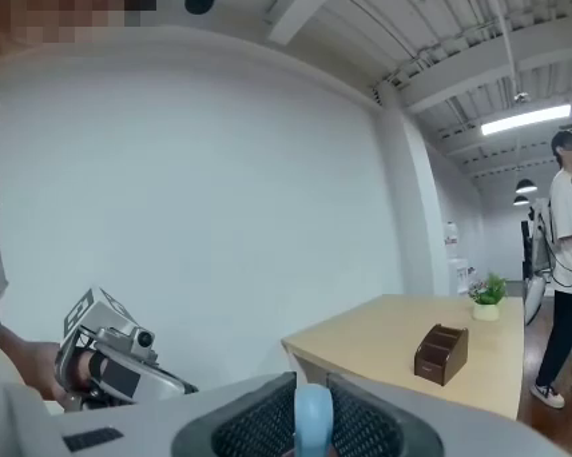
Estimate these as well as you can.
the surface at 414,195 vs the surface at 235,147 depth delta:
57.2 cm
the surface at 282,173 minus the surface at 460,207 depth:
-172.1 cm
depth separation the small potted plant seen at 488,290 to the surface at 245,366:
28.0 cm
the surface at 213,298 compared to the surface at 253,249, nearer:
The surface at 213,298
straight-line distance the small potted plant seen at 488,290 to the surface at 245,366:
111.1 cm
